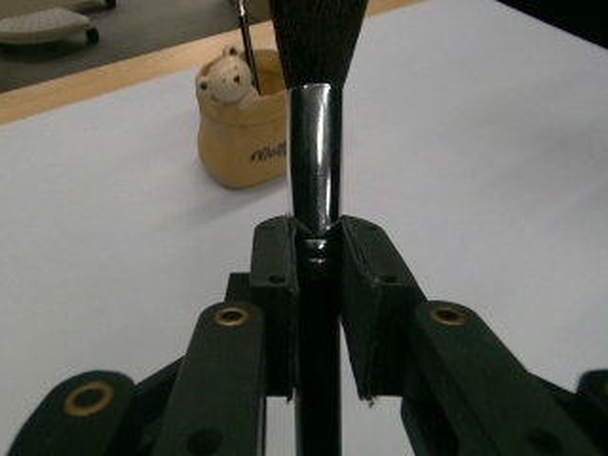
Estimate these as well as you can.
Find the depth of the spot at (198, 312). Use centimetres. Leave out the unit.
25.1
Tell me the distance from the viewpoint to the spot at (139, 263). Use centimetres. Leave out the unit.
27.2
Tell me how far into the scene the spot at (595, 390) sits, measured from the camera. Use centimetres. Leave out the unit.
5.9
From the viewpoint of this shot, is the spot at (147, 40) under 250 cm away? (yes/no)
Yes
how far away is the spot at (506, 303) from the camera in this shot
Use centimetres. Leave out the unit.
26.8
